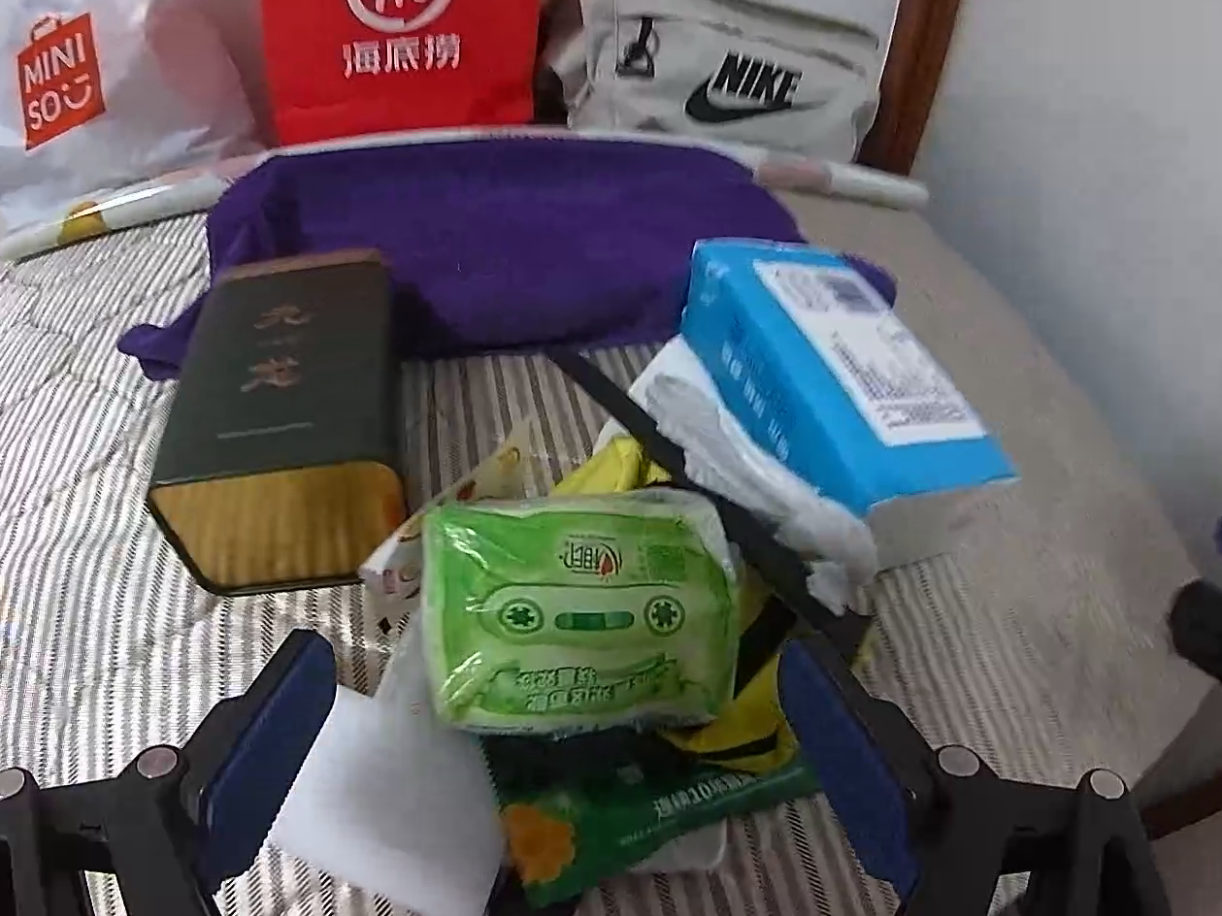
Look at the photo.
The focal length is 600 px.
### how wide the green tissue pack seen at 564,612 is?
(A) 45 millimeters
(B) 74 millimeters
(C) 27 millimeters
(B) 74 millimeters

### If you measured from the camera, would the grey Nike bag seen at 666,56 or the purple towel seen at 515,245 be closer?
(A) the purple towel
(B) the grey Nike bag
(A) the purple towel

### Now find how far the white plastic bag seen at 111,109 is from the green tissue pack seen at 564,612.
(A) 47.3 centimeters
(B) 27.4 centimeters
(A) 47.3 centimeters

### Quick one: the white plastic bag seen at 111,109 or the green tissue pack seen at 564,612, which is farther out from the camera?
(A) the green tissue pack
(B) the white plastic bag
(B) the white plastic bag

